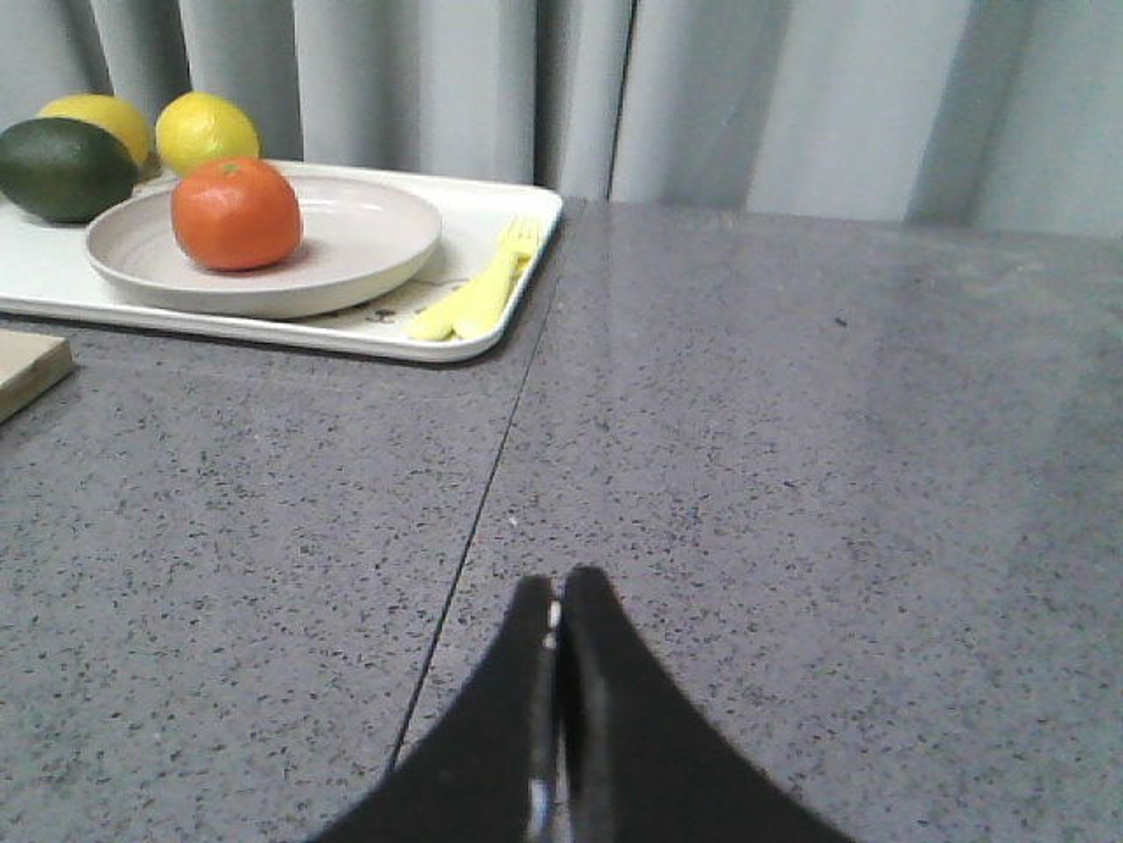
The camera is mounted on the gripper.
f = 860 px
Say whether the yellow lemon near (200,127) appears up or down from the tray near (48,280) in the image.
Up.
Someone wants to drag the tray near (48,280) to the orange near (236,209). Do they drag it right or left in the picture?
Right.
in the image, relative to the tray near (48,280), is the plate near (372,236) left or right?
Right.
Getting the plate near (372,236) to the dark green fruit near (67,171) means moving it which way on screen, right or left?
Left.
